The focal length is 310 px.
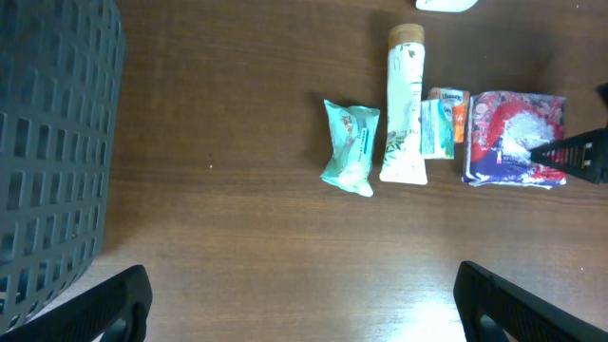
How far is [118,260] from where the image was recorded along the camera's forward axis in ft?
1.275

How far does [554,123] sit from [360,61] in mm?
277

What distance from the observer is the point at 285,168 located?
0.423 metres

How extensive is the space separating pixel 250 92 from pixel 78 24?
19.8cm

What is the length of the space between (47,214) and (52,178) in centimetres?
3.0

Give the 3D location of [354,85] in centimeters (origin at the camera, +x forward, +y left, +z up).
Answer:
(44.1, -7.1, 12.2)

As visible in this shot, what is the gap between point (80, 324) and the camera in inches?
2.63

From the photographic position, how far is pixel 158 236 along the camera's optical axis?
0.397 metres

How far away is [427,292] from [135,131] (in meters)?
0.461

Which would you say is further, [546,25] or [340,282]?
[546,25]

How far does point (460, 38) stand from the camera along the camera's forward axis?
467 millimetres

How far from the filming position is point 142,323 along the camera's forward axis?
0.092m

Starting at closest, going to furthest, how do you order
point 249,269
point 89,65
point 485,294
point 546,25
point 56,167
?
point 485,294 < point 56,167 < point 89,65 < point 249,269 < point 546,25

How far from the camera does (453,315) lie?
1.477ft

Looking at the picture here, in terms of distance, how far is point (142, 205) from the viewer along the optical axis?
395mm

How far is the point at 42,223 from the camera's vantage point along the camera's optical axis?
0.244 m

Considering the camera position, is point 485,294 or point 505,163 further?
point 505,163

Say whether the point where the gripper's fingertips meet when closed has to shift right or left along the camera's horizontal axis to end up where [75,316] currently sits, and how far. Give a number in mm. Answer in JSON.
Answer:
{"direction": "left", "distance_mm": 48}

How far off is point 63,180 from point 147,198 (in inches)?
5.14

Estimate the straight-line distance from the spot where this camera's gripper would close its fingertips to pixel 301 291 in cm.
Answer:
35.0

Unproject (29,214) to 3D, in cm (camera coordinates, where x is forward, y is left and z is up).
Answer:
(22.6, 20.4, -3.2)

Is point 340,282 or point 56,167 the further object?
point 340,282

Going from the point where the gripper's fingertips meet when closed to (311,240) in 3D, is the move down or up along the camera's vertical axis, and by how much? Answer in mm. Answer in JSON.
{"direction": "down", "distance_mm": 62}

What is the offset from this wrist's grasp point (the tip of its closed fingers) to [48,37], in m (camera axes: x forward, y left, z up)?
(0.130, 0.188, 0.132)

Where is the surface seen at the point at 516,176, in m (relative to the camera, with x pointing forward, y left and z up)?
(0.412, -0.284, -0.007)

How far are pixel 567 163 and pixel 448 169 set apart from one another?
0.461 feet

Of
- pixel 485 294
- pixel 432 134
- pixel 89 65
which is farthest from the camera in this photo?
pixel 432 134
